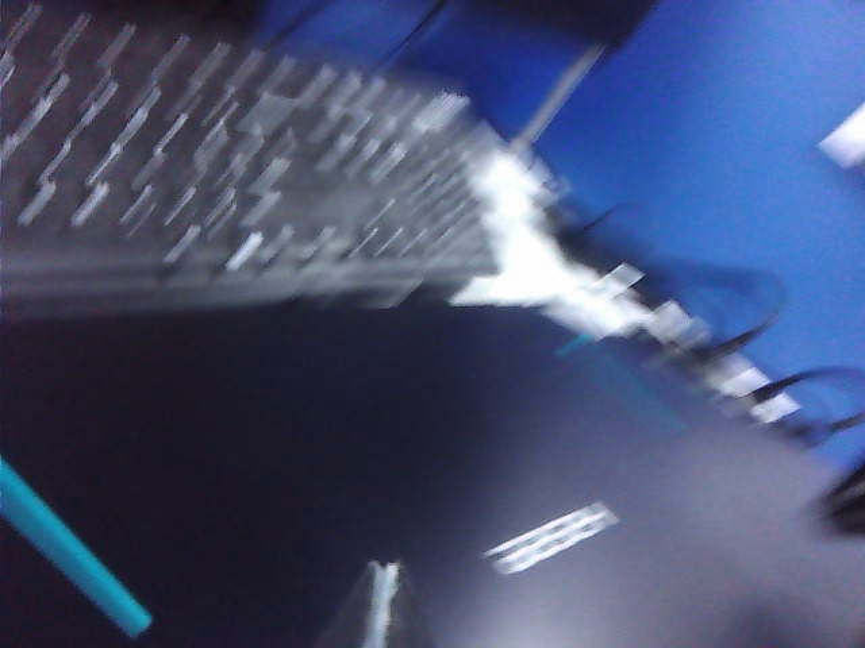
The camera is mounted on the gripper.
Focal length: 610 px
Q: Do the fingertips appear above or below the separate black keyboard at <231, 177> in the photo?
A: below
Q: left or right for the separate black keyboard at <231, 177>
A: left
